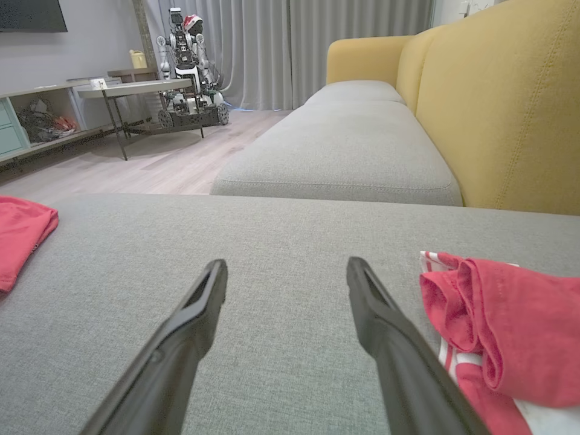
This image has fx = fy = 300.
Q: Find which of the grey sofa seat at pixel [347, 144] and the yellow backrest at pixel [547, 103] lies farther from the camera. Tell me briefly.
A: The grey sofa seat, by depth.
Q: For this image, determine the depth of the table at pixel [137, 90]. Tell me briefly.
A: Around 78.2 in.
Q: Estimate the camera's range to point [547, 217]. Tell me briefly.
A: Depth: 15.4 in.
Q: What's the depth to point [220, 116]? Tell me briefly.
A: Estimated at 118.9 in.
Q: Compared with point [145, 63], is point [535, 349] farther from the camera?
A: no
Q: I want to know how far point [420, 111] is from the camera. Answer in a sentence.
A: That's 50.5 in.
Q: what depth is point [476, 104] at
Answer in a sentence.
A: It's 25.1 in away.
